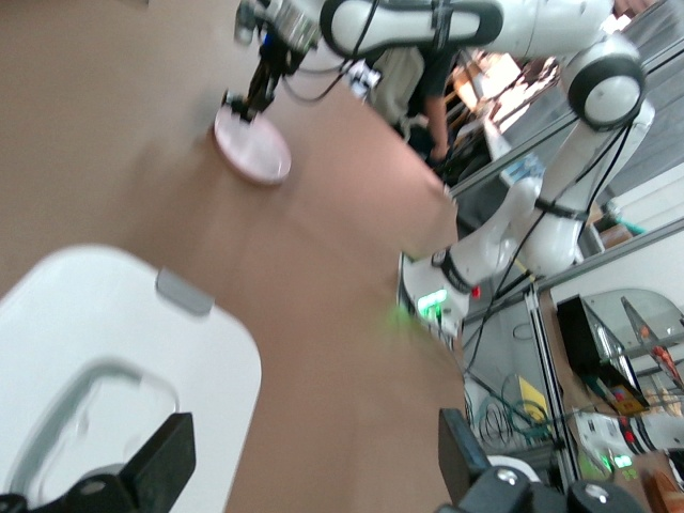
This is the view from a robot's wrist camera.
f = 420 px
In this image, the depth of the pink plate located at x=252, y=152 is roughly 87.1 cm.
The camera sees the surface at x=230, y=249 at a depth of 72.1 cm.
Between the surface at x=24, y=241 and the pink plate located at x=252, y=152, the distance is 46.9 cm.
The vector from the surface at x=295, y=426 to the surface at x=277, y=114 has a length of 76.0 cm.
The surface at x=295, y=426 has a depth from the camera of 63.7 cm.
